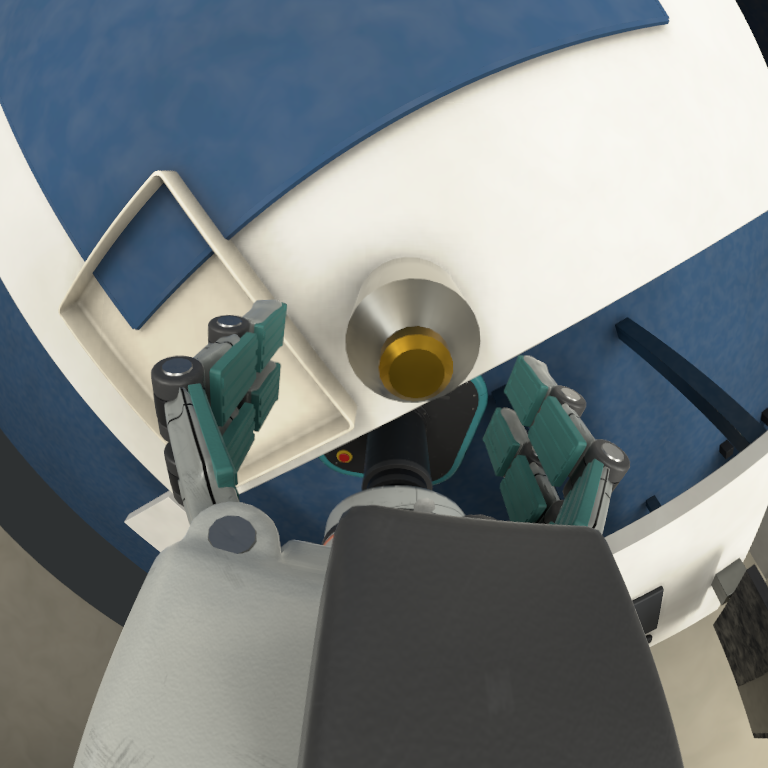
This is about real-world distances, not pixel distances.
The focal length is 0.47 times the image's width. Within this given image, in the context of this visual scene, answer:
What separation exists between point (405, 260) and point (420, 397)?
118 mm

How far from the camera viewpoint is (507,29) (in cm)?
16.8

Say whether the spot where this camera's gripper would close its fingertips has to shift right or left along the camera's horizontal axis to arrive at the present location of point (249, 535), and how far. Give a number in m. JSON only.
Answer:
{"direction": "left", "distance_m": 0.025}

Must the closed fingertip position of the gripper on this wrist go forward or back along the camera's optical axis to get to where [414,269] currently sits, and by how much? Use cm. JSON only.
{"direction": "forward", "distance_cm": 8.4}

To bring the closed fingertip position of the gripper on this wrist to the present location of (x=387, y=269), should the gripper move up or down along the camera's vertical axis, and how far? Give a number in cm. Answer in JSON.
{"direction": "up", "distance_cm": 8.4}

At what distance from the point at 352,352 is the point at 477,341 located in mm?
81

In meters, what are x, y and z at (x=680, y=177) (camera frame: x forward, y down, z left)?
(0.218, -0.193, -0.277)

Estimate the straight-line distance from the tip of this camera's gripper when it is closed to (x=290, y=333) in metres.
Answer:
0.168

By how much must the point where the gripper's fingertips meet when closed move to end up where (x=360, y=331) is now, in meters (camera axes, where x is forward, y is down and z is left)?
(0.070, -0.034, 0.019)

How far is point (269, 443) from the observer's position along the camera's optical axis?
0.373 meters

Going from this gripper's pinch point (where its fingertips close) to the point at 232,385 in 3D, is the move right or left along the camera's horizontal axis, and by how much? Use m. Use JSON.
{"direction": "left", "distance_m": 0.048}

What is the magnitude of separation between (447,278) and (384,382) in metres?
0.094

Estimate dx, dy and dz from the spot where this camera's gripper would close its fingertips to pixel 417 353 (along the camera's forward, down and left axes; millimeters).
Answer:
(41, -18, -13)

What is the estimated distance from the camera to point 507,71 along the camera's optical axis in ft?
0.641

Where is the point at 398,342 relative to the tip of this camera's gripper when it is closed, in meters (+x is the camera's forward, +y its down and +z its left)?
(0.043, -0.024, -0.003)

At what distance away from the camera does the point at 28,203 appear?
231mm

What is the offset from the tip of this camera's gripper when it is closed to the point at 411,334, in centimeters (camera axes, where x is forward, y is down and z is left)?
(4.3, -2.8, -1.0)

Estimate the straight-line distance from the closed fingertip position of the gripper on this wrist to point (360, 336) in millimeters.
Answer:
79

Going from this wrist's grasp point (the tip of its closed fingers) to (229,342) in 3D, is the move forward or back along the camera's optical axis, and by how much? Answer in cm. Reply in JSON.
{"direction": "back", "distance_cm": 4.7}

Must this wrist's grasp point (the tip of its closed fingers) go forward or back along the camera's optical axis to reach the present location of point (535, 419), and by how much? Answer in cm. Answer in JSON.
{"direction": "back", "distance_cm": 2.4}
